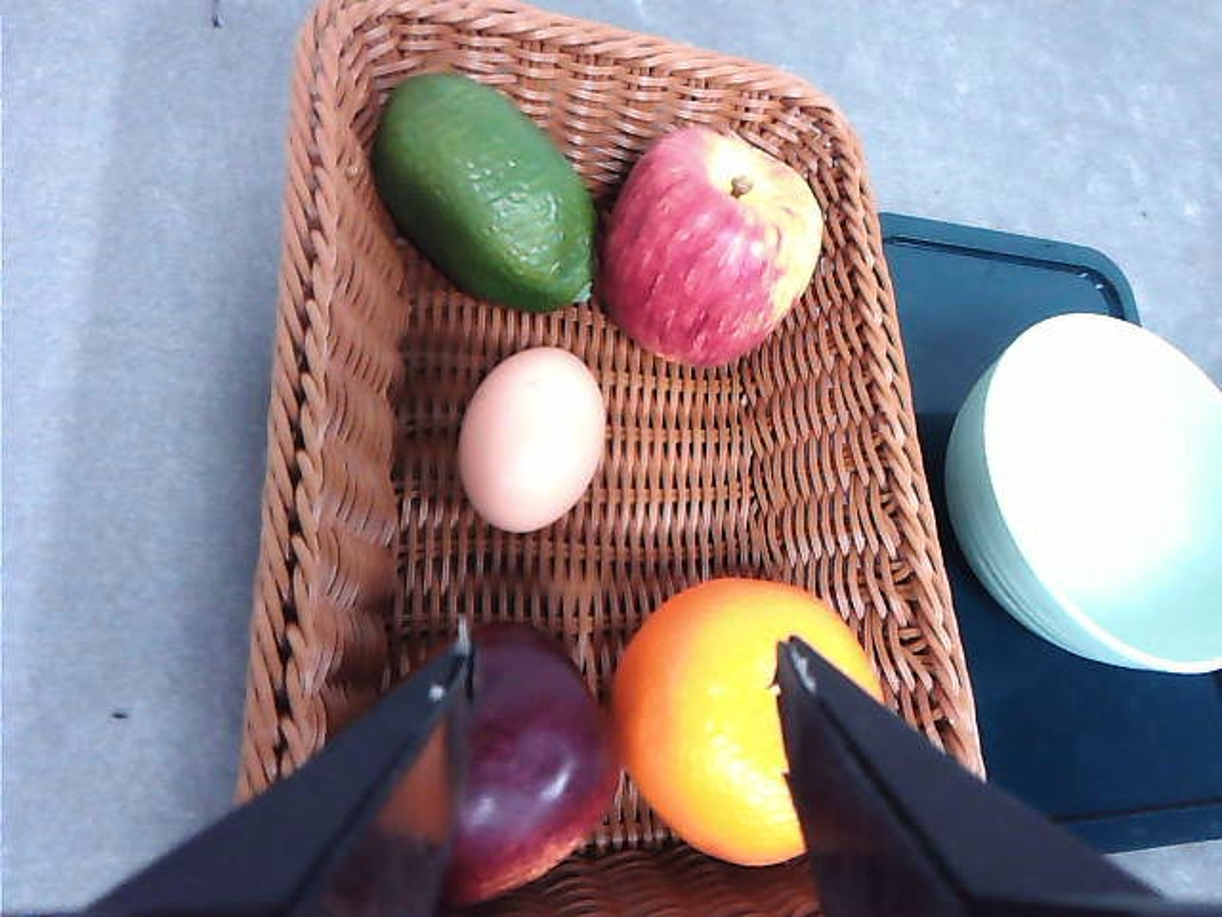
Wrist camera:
If objects are stored in an array ordered by image column, with index 0 at the left, which gets index 0: the apple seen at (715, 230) or the egg seen at (531, 438)?
Options: the egg | the apple
Answer: the egg
One person says the green avocado is left of the orange seen at (694, 696) in the camera view; another says right. Which word did the correct person use: right or left?
Options: right | left
Answer: left
If you trim the photo inward from its left edge, which gets cut off first, the apple or the egg seen at (531, 438)?
Options: the apple | the egg
Answer: the egg
In the camera's view, which way would the green avocado need to slide to line up with the orange seen at (694, 696): right or left?
Options: left | right
Answer: right
